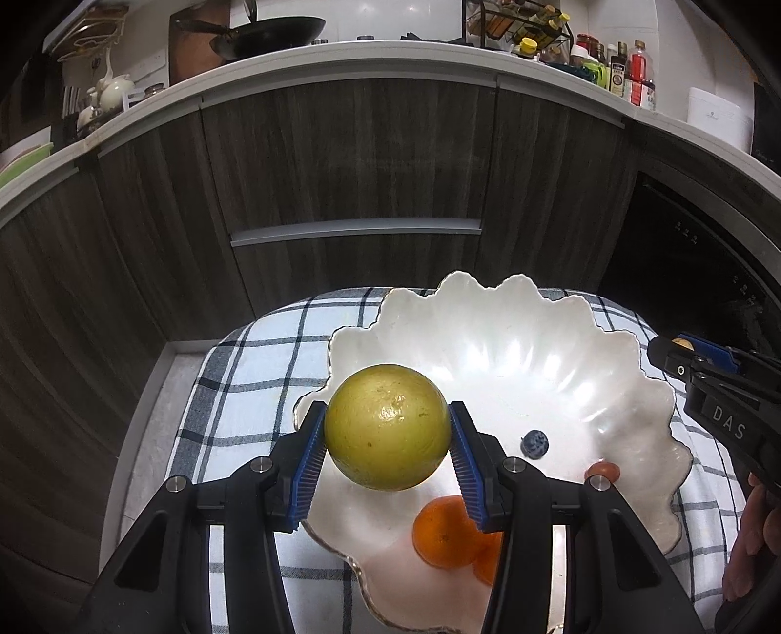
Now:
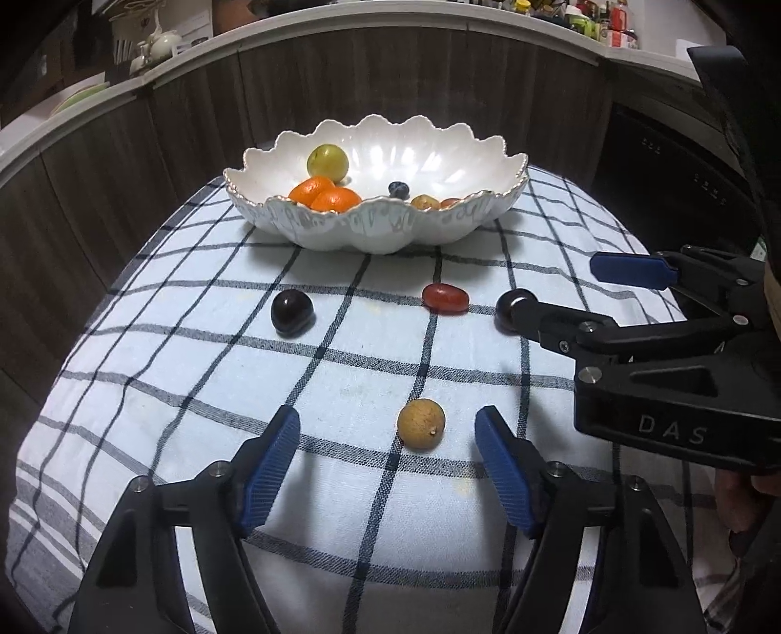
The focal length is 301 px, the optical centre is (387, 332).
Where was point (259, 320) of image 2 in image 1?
out of view
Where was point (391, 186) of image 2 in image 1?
[527, 439]
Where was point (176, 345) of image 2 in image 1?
out of view
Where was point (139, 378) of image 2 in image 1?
out of view
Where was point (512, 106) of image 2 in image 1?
[538, 181]
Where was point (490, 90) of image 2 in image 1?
[516, 164]
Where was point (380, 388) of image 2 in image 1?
out of view
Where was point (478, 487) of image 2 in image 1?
out of view
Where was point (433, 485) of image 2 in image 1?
out of view
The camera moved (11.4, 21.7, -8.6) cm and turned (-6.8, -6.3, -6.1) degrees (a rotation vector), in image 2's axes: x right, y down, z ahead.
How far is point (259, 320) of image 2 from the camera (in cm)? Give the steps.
In image 1: out of view, so can't triangulate
Depth ~ 19.1 cm
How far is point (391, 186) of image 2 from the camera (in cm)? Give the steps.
In image 1: (527, 439)
Lens distortion: too large to triangulate
Depth ~ 27.5 cm
